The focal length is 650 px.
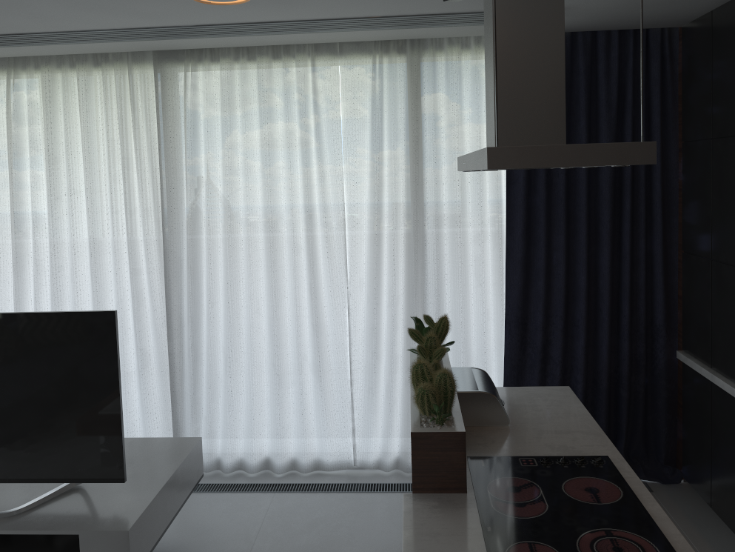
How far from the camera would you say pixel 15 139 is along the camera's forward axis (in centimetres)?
386

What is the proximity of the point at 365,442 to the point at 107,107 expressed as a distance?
2.54 m

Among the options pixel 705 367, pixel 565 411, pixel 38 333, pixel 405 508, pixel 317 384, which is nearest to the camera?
pixel 405 508

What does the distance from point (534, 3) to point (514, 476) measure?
5.33 feet

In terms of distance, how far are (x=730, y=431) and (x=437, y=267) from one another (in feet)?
5.48

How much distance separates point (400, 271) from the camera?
12.8ft

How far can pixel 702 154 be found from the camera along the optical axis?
3310mm

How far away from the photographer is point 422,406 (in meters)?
2.26

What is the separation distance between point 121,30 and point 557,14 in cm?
211

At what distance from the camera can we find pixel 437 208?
379 cm

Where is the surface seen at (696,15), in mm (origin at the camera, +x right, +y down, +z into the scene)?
(1678, -1320, 3226)

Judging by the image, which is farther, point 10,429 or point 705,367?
point 705,367

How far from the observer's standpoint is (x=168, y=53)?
375 cm

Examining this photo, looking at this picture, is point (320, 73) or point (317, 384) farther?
point (317, 384)

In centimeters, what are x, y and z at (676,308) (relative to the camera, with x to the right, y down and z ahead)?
(176, 18, 377)

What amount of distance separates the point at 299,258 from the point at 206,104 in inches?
41.5

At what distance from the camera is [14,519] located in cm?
264

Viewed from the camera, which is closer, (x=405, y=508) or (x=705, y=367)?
(x=405, y=508)

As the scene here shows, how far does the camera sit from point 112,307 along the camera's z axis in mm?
4074

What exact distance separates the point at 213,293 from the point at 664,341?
104 inches

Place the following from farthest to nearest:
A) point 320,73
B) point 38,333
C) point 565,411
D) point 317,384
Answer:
1. point 317,384
2. point 320,73
3. point 565,411
4. point 38,333

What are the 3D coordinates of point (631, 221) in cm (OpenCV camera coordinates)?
(148, -30, 365)

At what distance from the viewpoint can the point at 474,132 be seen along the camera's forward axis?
3.72 metres
